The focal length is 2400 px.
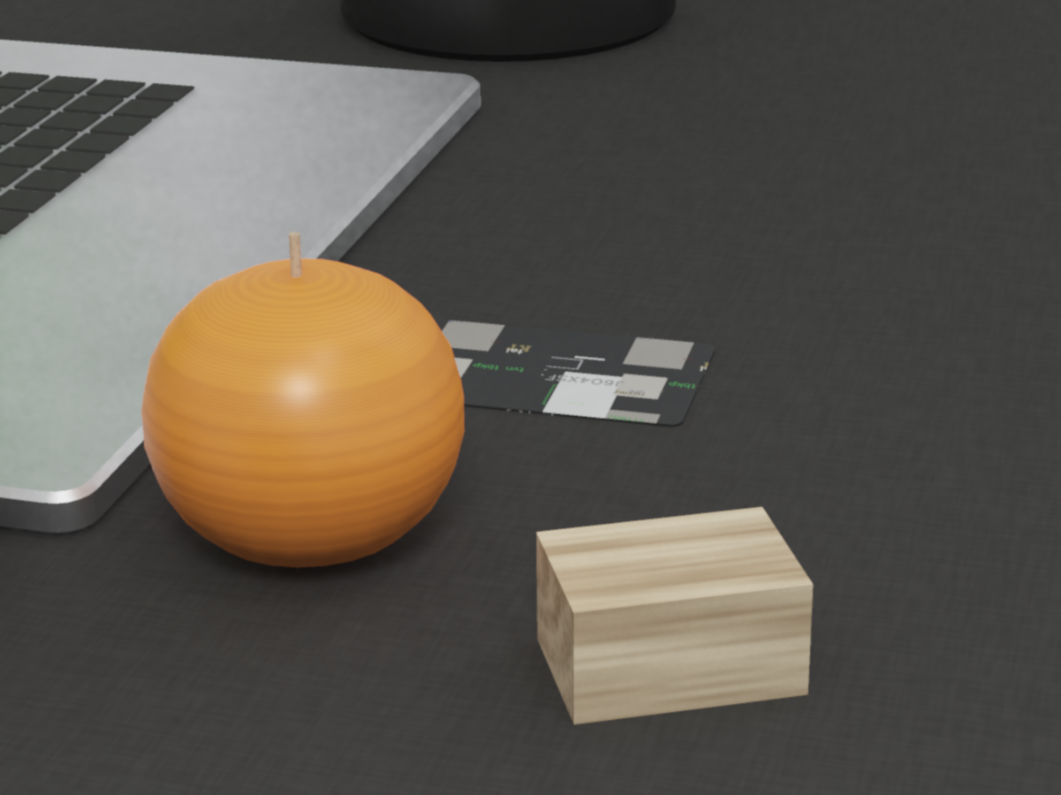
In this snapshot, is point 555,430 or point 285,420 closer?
point 285,420

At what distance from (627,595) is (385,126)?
0.36 meters

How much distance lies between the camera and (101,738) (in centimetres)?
50.0

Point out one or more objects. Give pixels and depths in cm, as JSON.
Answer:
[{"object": "card", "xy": [576, 373], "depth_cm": 66.2}]

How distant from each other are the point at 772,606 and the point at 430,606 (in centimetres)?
8.7

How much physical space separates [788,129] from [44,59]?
0.28 metres

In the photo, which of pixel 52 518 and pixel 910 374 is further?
pixel 910 374

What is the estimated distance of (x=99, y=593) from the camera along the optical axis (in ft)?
1.82

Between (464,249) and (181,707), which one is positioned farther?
(464,249)

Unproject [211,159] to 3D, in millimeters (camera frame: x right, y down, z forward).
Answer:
(-105, -79, 792)

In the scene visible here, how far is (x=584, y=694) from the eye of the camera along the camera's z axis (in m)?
0.50

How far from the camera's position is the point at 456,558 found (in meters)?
0.57

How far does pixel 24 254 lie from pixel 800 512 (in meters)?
0.26

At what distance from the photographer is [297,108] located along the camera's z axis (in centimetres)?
84.0

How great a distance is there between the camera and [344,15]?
96.7cm

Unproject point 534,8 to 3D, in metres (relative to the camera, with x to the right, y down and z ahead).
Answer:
(0.002, -0.149, 0.915)

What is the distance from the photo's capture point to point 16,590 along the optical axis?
1.827 feet

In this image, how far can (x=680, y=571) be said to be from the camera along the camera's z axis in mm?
507
